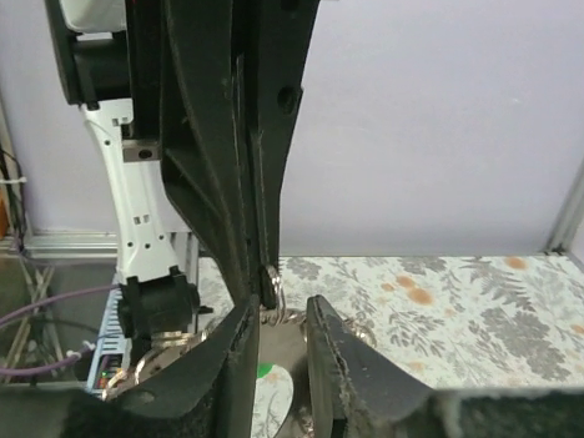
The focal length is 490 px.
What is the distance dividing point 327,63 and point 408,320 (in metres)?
0.41

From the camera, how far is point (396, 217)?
3.056 feet

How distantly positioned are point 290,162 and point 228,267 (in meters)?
0.66

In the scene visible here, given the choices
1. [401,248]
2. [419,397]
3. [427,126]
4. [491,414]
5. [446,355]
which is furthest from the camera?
[401,248]

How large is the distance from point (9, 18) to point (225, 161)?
656mm

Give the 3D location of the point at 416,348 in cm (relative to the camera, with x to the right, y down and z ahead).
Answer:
(17.8, 18.6, 69.1)

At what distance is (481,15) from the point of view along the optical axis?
0.75 m

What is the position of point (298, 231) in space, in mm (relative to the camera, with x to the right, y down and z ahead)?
(13, 24, 918)

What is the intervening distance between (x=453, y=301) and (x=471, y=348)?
10.6cm

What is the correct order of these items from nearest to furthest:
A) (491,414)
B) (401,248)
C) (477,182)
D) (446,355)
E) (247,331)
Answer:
(491,414) < (247,331) < (446,355) < (477,182) < (401,248)

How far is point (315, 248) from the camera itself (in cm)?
94.4

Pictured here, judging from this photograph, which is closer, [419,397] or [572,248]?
[419,397]

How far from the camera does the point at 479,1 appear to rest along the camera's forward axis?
744mm

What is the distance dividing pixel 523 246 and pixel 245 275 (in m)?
0.96

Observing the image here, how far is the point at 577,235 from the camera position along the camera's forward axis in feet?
3.18

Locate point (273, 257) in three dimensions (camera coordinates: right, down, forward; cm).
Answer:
(-0.7, 1.5, 18.8)

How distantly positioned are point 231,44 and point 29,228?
78.5 cm

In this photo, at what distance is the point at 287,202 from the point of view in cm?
88.3

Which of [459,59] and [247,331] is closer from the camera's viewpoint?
[247,331]

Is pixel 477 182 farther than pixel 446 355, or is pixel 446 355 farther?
pixel 477 182

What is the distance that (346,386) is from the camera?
7.9 cm

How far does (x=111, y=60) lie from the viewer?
470mm

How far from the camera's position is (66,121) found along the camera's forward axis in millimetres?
751
